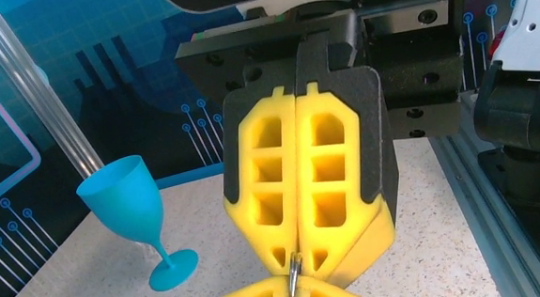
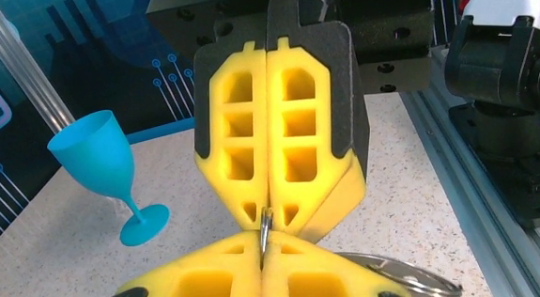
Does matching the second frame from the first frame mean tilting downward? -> Yes.
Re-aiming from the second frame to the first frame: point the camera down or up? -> Up.
